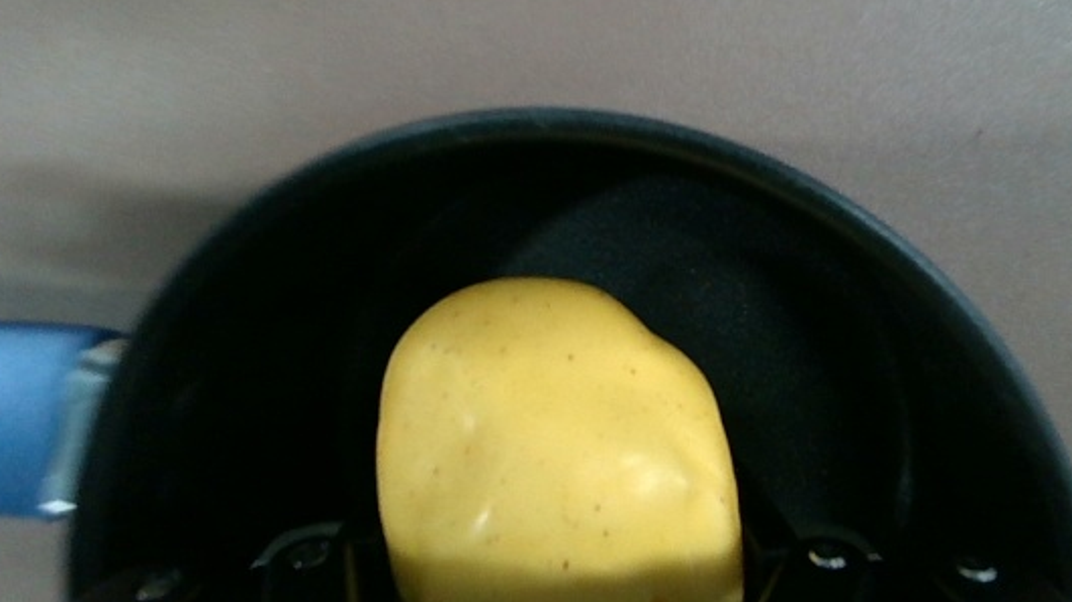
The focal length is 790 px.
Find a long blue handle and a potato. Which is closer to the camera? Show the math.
Long blue handle: pixel (39, 378), depth ≈ 15.5 cm
Potato: pixel (561, 491), depth ≈ 11.1 cm
Compare the depths: 11.1 < 15.5
Closer to the camera: potato
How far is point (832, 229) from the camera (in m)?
0.16
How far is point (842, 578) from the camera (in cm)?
10.7
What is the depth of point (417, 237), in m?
0.20
